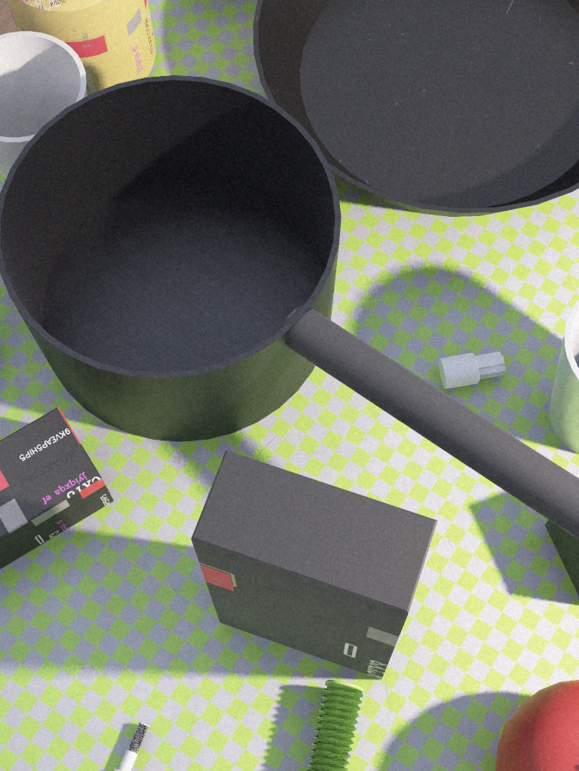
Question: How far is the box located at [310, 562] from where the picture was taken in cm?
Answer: 44.4

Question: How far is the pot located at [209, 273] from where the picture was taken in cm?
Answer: 67.2

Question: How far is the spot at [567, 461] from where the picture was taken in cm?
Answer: 63.1

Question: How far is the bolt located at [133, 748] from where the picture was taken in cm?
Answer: 57.2

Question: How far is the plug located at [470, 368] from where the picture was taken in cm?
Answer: 63.7

